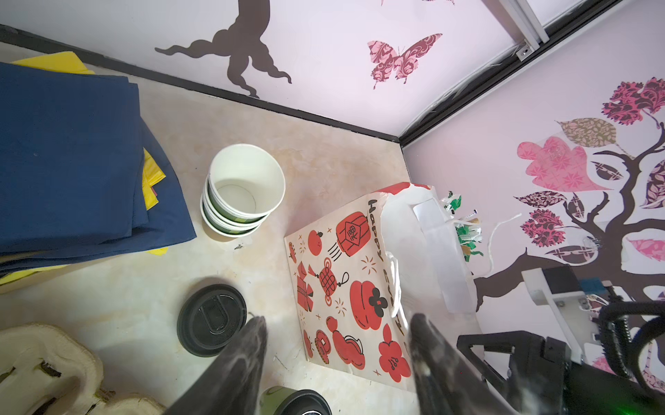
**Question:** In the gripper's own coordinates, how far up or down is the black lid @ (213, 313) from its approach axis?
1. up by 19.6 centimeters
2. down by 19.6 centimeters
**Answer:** 2.

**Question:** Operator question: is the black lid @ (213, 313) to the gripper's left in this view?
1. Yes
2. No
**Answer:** 1.

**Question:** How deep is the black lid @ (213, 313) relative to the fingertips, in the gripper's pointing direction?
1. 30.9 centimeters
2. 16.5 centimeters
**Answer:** 2.

